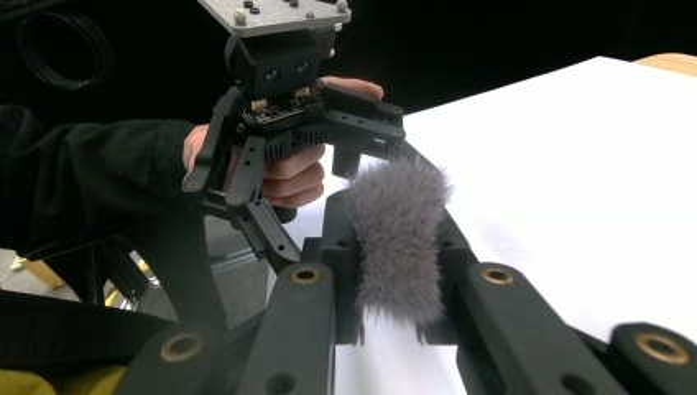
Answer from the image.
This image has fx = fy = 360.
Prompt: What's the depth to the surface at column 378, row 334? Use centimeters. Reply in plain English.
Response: From the viewpoint of this photo, the surface at column 378, row 334 is 24.1 cm away.

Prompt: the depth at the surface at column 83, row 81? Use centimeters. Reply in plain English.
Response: The surface at column 83, row 81 appears at a camera distance of 84.6 cm.

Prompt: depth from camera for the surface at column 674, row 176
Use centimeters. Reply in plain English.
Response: In this image, the depth of the surface at column 674, row 176 is roughly 28.8 cm.

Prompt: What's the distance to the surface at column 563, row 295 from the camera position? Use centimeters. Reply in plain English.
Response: Judging by eye, the surface at column 563, row 295 is 22.9 cm from the camera.

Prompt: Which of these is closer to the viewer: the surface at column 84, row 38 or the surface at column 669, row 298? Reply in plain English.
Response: Of the surface at column 84, row 38 and the surface at column 669, row 298, the one in front from the camera's view is the surface at column 669, row 298.

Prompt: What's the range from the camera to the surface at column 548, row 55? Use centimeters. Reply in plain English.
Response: Judging by eye, the surface at column 548, row 55 is 82.4 cm from the camera.

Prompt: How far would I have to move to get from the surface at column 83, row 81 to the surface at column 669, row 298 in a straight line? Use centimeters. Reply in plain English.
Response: distance from the surface at column 83, row 81 to the surface at column 669, row 298 is roughly 109.3 cm

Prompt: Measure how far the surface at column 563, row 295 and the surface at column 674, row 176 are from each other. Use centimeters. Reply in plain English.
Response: Straight-line distance, the surface at column 563, row 295 to the surface at column 674, row 176: 16.0 cm.

